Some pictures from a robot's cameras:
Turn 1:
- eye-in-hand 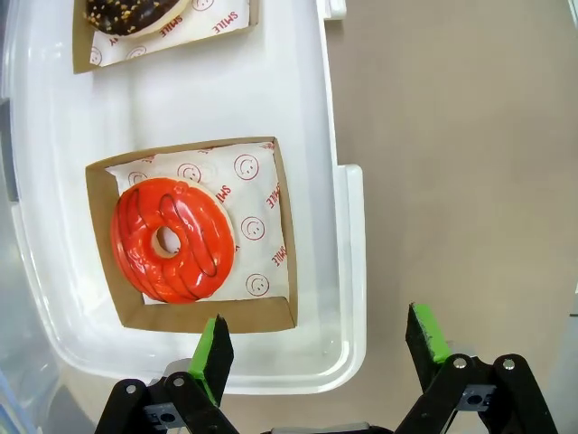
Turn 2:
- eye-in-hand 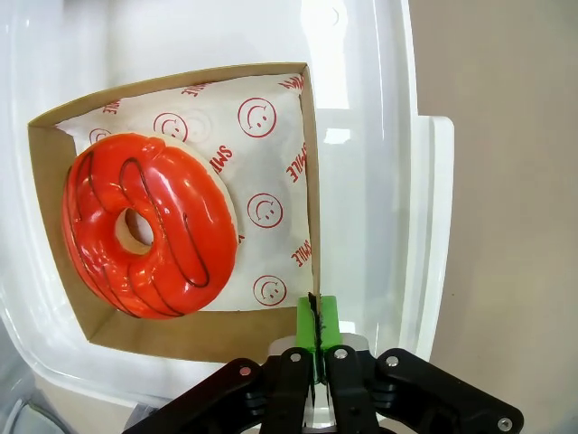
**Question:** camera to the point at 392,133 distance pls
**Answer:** Roughly 15.0 cm

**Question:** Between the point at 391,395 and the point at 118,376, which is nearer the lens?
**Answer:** The point at 391,395

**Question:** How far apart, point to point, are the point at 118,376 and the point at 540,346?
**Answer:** Roughly 34.4 cm

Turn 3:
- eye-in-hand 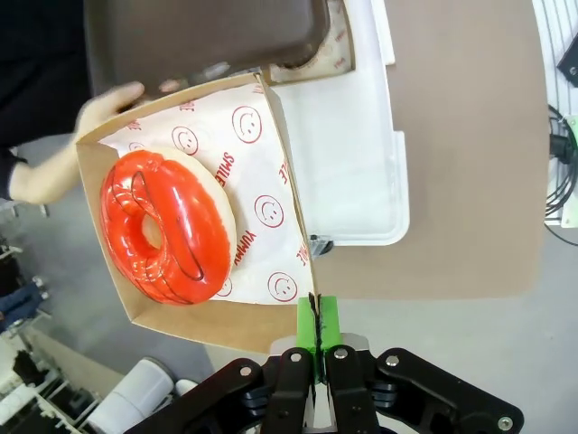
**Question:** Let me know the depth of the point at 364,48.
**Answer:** Roughly 41.4 cm

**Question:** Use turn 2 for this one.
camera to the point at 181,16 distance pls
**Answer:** Roughly 13.2 cm

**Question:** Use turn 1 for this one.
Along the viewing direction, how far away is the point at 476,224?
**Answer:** Roughly 24.8 cm

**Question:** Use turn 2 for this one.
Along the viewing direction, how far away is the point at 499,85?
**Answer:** Roughly 14.5 cm

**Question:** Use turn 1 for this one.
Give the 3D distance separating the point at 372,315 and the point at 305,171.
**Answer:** Roughly 12.9 cm

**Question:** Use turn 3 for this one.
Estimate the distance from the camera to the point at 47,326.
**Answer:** Roughly 261.8 cm

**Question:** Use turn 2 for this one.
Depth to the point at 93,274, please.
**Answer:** Roughly 14.2 cm

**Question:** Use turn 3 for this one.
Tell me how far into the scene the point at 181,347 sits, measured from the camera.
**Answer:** Roughly 201.8 cm

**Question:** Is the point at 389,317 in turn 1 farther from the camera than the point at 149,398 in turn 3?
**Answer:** No

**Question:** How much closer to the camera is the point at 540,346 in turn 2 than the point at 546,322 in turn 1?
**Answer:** 7.4 cm

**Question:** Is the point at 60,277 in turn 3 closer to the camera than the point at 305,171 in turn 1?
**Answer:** No

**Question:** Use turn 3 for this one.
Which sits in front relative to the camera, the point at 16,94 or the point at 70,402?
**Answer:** The point at 16,94

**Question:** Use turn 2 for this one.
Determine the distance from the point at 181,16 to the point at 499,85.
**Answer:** Roughly 17.4 cm

